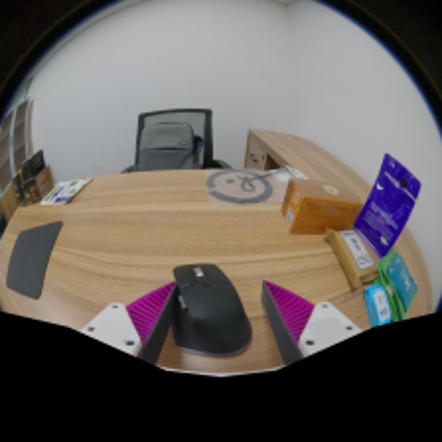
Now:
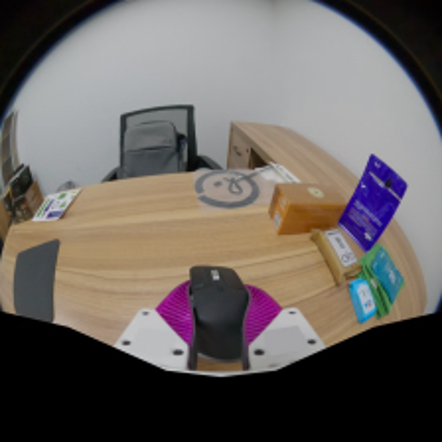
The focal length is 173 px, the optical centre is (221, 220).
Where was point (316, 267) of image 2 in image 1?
[330, 269]
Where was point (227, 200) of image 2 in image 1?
[239, 196]
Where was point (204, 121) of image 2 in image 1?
[222, 128]
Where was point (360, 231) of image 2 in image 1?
[375, 235]
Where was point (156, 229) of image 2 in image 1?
[161, 218]
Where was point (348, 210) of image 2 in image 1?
[364, 213]
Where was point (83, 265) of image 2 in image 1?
[81, 246]
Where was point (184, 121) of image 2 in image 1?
[202, 124]
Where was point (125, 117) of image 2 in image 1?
[143, 117]
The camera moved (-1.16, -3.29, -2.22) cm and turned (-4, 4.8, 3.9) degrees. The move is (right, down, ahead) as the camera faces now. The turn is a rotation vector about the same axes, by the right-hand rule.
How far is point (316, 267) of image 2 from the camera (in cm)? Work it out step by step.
Same point in image 1: (330, 269)
Lens distortion: too large to triangulate
Estimated depth ≈ 26.6 cm
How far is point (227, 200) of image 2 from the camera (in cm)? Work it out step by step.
Same point in image 1: (239, 196)
Lens distortion: small
Without the rotation = (239, 196) rotated by (4, -4.8, -3.9) degrees = (222, 183)
Parallax in y = 183 - 200 = -17 px
Pixels from centre = 183 - 220 = -37 px
Depth = (focal length × move down - pixels from centre × move ahead) / parallax = (173 × (-3.29) - (-37) × (-2.22)) / (-17) = (-569.17 - 82.14) / (-17) = -651.31 / (-17) = 38.3 cm
